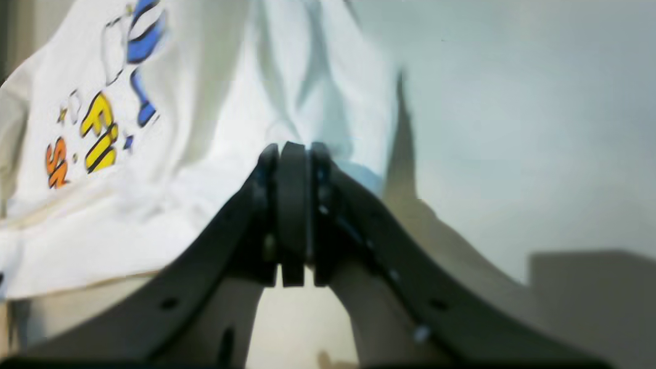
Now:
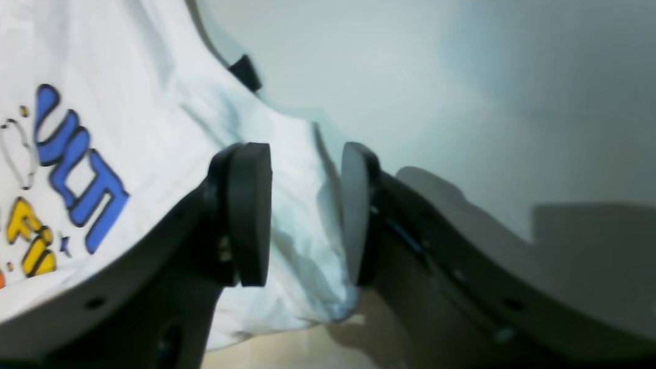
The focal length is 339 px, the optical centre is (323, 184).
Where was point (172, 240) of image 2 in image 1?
on the gripper
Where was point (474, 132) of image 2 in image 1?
out of view
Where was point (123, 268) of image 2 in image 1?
on the gripper
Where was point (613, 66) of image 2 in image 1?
out of view
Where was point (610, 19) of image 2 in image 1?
out of view
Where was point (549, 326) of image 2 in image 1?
on the gripper
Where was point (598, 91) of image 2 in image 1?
out of view
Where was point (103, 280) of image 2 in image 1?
on the gripper
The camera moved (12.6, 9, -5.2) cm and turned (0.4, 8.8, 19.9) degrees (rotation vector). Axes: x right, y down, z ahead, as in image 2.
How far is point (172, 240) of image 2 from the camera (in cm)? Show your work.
In image 1: it moves with the camera, so can't triangulate
Depth ≈ 7.5 cm
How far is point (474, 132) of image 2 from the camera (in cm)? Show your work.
In image 1: out of view, so can't triangulate
Depth ≈ 16.8 cm
